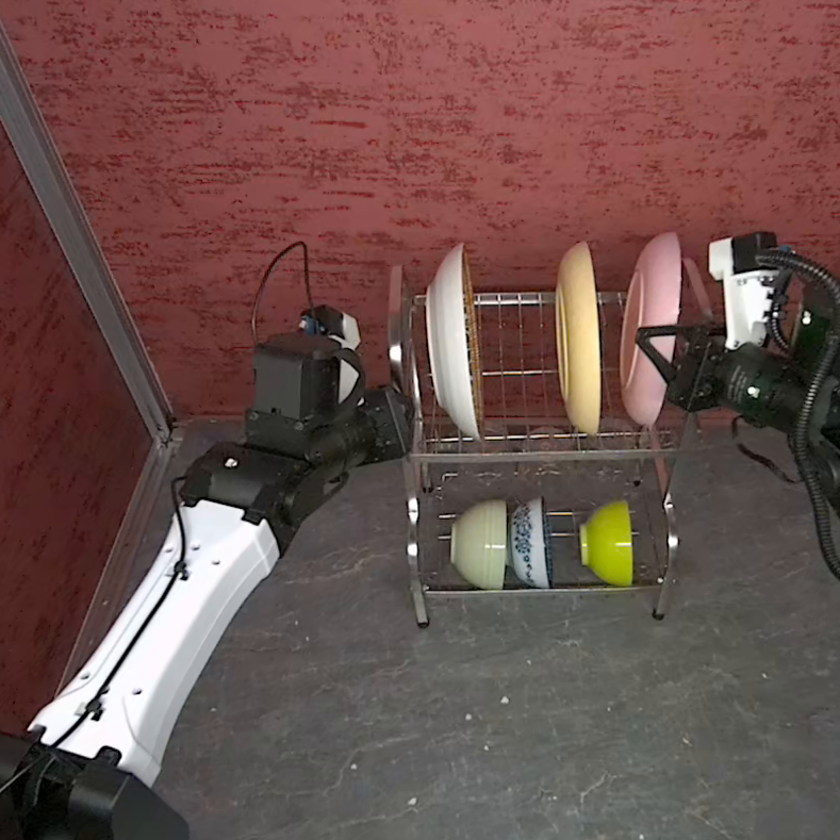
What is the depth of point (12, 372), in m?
0.900
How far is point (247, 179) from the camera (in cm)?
94.5
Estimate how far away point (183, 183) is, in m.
0.958
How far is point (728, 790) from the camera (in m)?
0.874
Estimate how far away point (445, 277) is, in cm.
74.0
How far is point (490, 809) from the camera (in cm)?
85.8
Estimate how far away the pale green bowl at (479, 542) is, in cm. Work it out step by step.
Actual size ≈ 10.1 cm
Opposite edges: (479, 500), (479, 585)
Size in the image = 585 - 500 = 85 px
Focal length ≈ 770 px
Distance = focal length * actual size / size in the image = 770 * 10.1 / 85 = 91.5 cm
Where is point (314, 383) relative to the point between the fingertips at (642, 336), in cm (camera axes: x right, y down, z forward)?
-27.7, 6.4, -13.9
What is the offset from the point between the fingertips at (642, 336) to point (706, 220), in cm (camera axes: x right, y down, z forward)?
13.0, -20.1, 25.6
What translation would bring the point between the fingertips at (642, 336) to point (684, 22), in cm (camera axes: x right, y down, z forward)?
5.7, -34.2, 7.4
